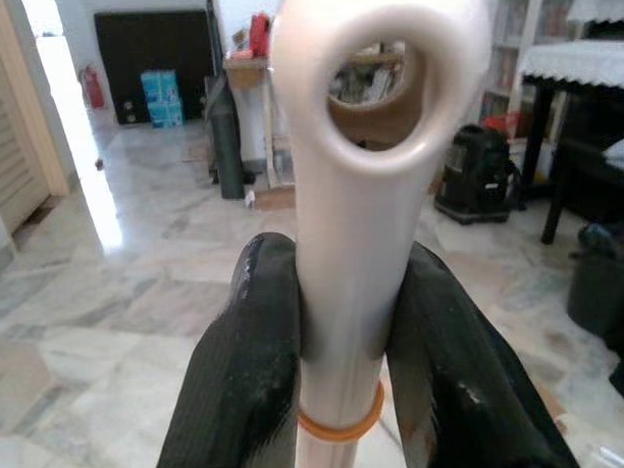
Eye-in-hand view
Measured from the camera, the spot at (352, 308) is 0.075 metres away.
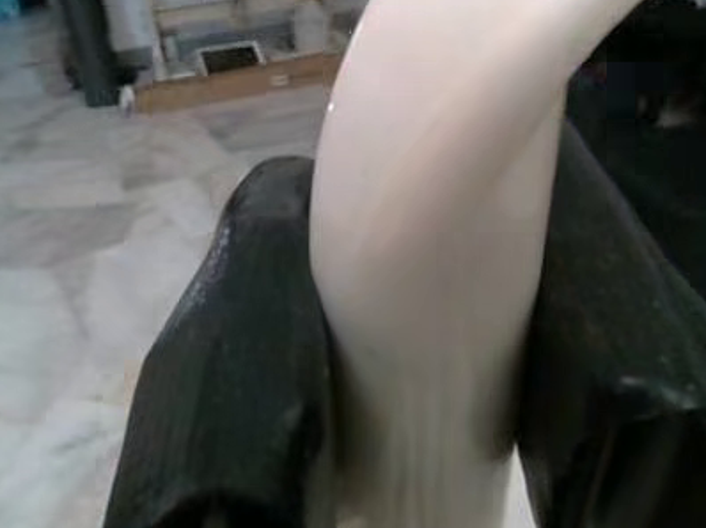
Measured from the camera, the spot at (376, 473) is 0.075 metres away.
